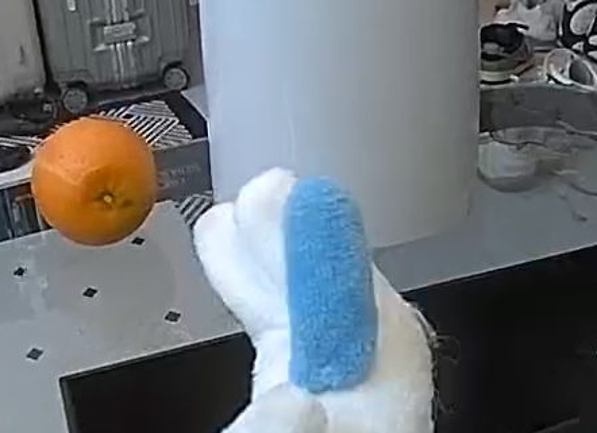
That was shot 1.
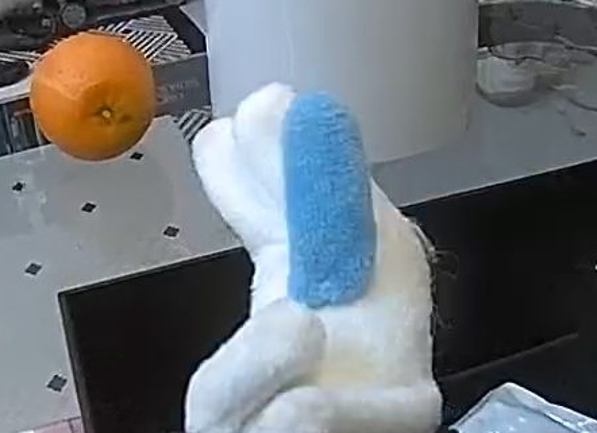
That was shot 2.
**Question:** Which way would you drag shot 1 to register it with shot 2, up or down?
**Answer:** Up.

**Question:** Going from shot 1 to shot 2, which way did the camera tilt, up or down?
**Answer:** Down.

